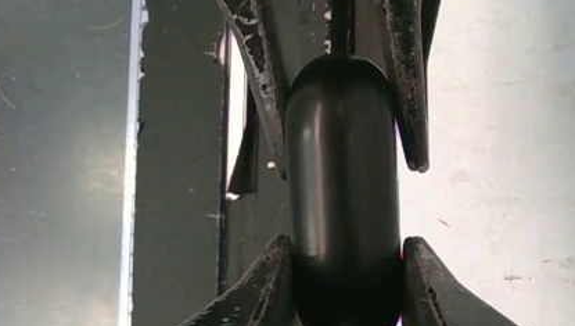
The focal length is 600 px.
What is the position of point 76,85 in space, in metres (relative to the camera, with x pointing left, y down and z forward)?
(0.128, -0.048, 0.384)

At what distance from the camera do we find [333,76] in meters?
0.127

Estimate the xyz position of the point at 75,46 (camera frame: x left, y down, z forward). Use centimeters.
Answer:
(13.0, -7.2, 38.7)

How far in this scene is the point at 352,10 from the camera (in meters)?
0.309

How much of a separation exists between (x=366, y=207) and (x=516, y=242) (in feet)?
0.529

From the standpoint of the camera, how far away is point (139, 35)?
0.365 metres

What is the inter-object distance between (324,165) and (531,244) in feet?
0.551

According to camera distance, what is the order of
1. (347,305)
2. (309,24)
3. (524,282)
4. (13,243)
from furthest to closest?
1. (13,243)
2. (309,24)
3. (524,282)
4. (347,305)

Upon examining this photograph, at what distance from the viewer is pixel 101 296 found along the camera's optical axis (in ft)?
1.182

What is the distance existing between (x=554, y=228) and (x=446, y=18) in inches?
4.35

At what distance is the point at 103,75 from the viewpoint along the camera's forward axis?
37.5 cm

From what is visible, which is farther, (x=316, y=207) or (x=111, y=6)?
(x=111, y=6)

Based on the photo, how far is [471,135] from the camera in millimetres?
271

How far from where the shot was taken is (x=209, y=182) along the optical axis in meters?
0.331

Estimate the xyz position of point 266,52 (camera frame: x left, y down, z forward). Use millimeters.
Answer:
(4, -24, 130)

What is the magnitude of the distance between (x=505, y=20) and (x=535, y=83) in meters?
0.034

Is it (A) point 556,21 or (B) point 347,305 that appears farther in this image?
(A) point 556,21

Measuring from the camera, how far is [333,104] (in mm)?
125

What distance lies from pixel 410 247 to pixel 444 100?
0.536ft

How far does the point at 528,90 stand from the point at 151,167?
20.9 centimetres

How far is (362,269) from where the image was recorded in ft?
0.401

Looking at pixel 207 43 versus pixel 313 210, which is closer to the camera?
pixel 313 210

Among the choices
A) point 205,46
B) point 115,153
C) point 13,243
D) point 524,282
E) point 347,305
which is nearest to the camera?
point 347,305
